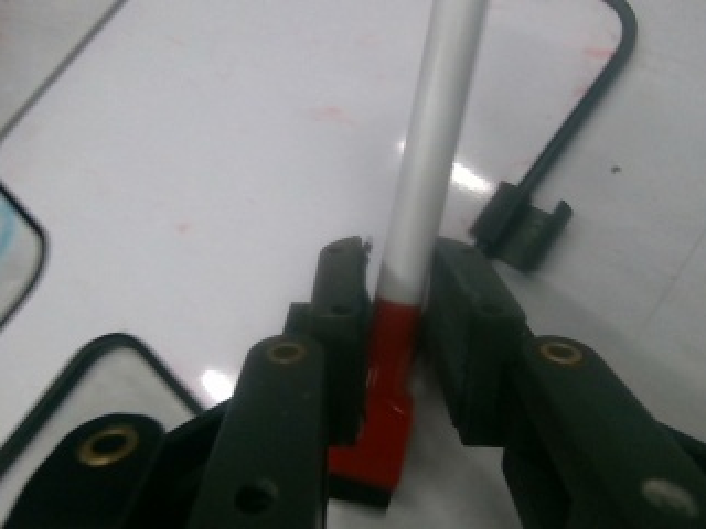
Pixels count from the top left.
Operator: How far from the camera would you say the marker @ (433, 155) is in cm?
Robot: ~8.9 centimetres.
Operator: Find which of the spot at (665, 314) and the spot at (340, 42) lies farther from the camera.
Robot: The spot at (340, 42).
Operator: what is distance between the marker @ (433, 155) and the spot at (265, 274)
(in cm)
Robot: ~6.6 centimetres.
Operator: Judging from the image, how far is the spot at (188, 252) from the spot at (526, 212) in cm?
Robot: ~9.9 centimetres.
